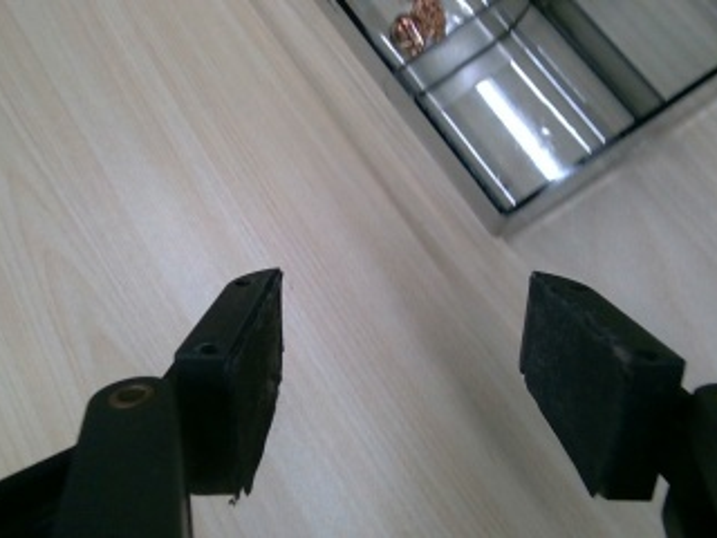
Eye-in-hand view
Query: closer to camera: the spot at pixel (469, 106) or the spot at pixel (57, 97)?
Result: The spot at pixel (469, 106).
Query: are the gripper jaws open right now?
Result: Yes, the two black jaws are spread apart.
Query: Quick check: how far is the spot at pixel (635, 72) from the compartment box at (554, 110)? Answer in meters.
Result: About 0.028 m.
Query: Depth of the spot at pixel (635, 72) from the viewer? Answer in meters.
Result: About 0.164 m.
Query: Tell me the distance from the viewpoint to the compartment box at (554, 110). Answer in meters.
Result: About 0.170 m.
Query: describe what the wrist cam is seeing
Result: Two black gripper jaws are open over a pale wood-grain surface with nothing between them. At the top right is part of a shiny divided container, with a small coppery, chain-like item in one of its sections.
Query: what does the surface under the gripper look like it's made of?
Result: Light wood or wood-look laminate
